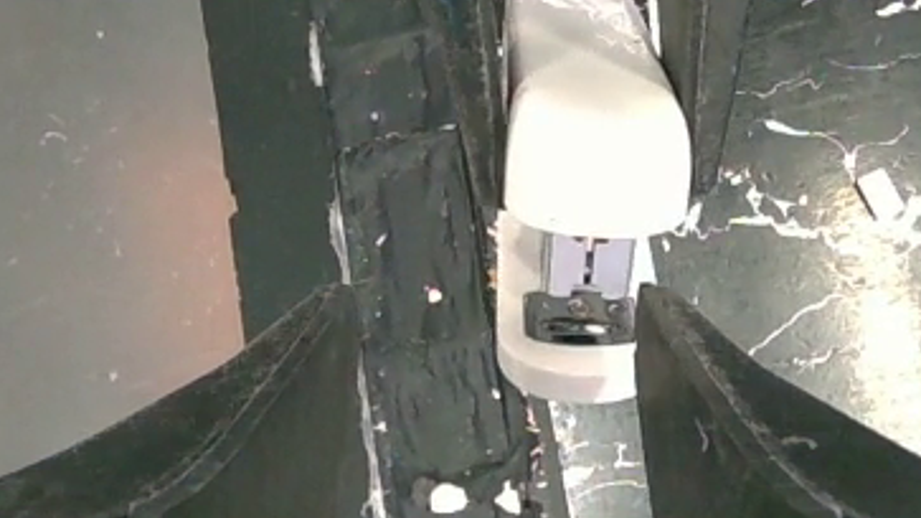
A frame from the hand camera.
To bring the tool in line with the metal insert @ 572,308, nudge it right.
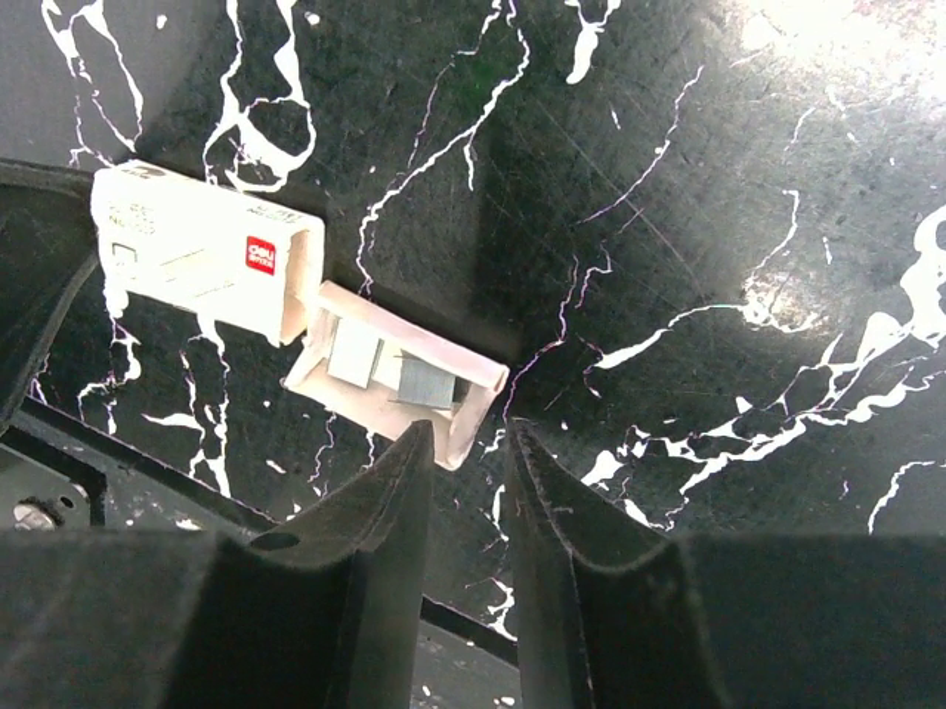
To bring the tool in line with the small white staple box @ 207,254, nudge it left.
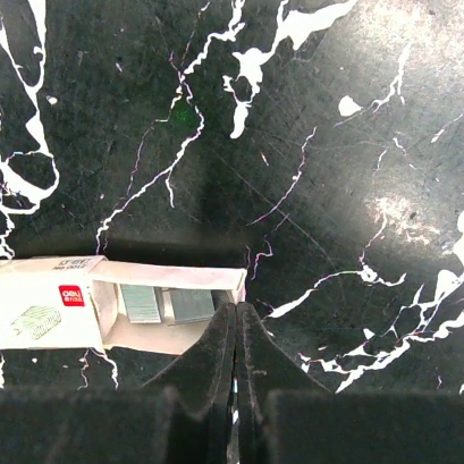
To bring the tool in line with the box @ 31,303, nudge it left.
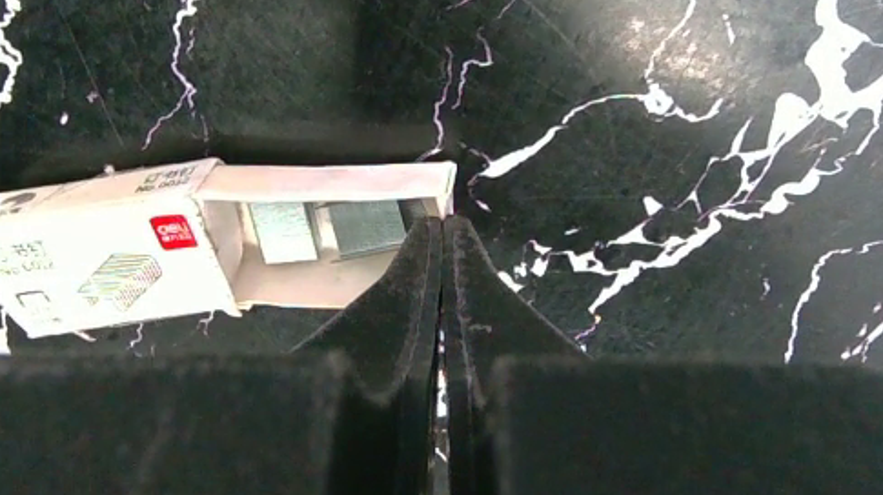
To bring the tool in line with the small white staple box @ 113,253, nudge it left.
